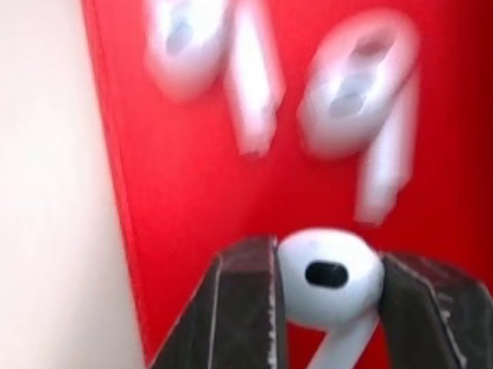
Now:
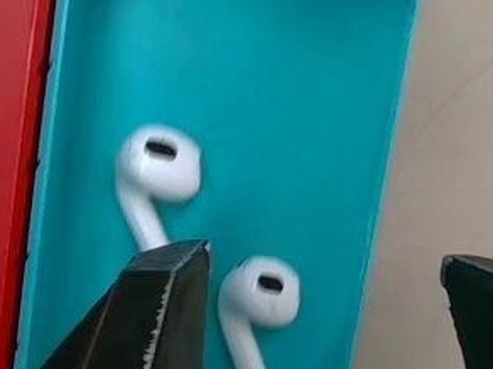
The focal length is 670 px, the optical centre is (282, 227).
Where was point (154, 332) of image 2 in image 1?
on the gripper
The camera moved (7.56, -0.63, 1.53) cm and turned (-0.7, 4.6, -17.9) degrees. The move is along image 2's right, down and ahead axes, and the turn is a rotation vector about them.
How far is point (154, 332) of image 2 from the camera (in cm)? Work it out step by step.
In image 1: it moves with the camera, so can't triangulate
Estimated depth ≈ 7.0 cm
